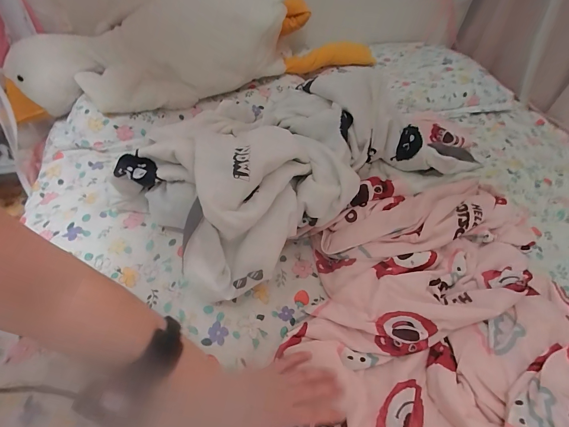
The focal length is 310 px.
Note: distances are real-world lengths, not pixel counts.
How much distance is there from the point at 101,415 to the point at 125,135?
2.023 feet

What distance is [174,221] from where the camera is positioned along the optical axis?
1.826 ft

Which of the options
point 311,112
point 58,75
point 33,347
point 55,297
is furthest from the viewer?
point 58,75

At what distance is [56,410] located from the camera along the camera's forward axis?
1.302ft

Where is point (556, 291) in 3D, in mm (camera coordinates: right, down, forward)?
(494, 141, 557)

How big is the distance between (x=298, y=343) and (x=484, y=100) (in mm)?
965

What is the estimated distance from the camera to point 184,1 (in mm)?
864

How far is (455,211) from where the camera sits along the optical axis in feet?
1.867

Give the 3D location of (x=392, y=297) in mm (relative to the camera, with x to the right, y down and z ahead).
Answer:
(170, 132, 484)

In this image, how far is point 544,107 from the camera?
0.997 m

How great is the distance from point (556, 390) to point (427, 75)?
2.984 feet

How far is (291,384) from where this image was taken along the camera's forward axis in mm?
393

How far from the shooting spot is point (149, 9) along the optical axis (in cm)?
90.1

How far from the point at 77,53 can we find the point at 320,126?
67.0 cm

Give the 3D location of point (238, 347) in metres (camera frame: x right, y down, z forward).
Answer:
(-0.071, 0.205, 0.471)

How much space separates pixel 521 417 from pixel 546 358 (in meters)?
0.098

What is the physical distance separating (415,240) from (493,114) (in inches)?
28.40

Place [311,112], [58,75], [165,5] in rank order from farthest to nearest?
[165,5], [58,75], [311,112]

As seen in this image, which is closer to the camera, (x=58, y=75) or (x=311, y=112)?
(x=311, y=112)

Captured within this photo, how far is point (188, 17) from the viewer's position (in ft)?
2.738

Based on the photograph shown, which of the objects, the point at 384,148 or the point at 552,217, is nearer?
the point at 384,148

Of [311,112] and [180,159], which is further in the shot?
[311,112]

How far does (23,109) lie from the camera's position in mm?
772
